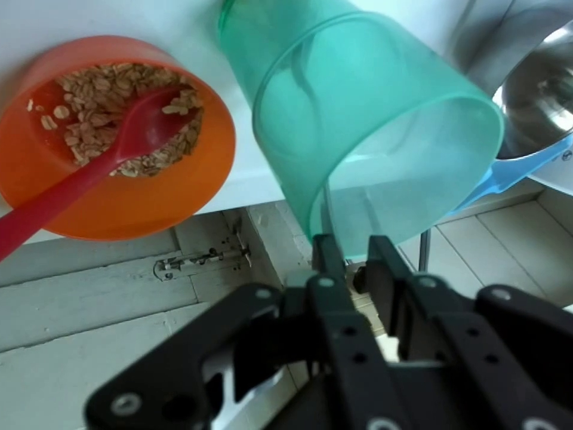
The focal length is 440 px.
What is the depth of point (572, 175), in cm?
41.5
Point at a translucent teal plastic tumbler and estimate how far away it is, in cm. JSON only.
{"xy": [363, 110], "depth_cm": 14.4}
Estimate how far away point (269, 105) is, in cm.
17.8
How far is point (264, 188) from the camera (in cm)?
35.3
